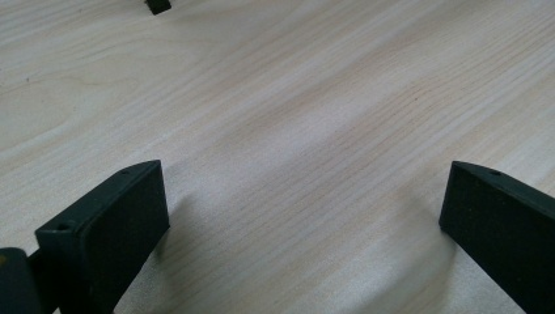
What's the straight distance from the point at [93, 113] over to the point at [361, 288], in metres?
0.161
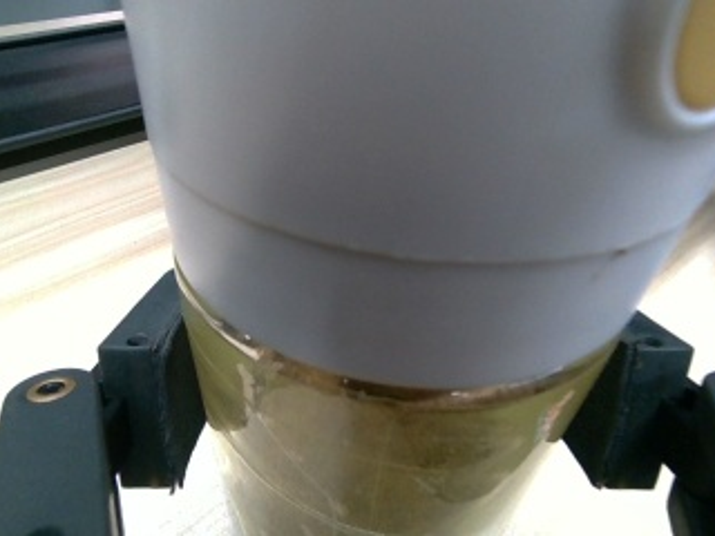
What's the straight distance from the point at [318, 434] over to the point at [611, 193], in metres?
0.044
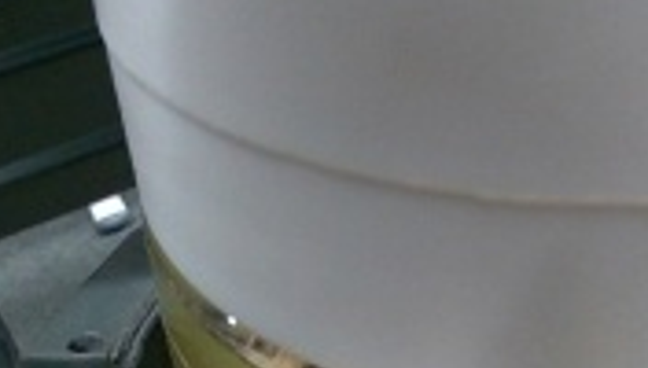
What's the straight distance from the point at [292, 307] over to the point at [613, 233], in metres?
0.023
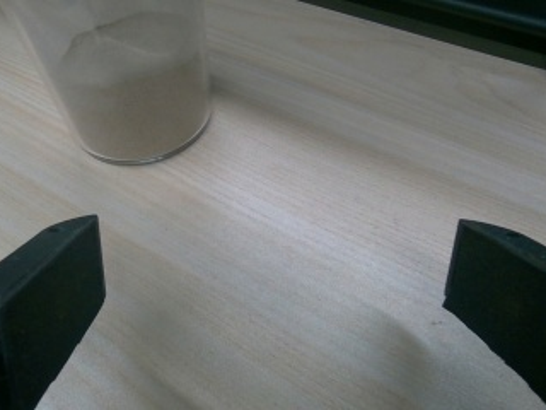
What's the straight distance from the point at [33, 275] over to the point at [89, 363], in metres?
0.074
